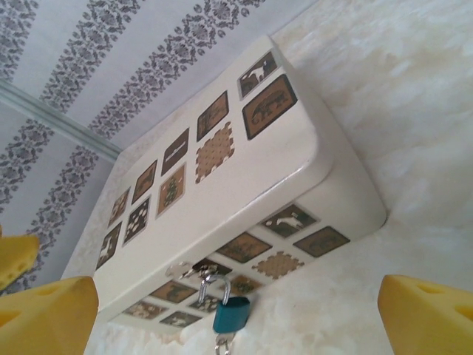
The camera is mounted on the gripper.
Side offset from my fingertips to the small blue padlock, in centimetres? Answer: left 0.3
How big is the sideways gap from the hand to the cream box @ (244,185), and which way, in centimetres? Answer: right 0.4
How far forward, along the gripper's axis, is the cream box from the tips of the jaws, in centimetres? Digits only. Answer: 7.7
How far forward is the small blue padlock, measured from the fingertips along where the gripper points, in centimetres? Digits only. Answer: 7.9
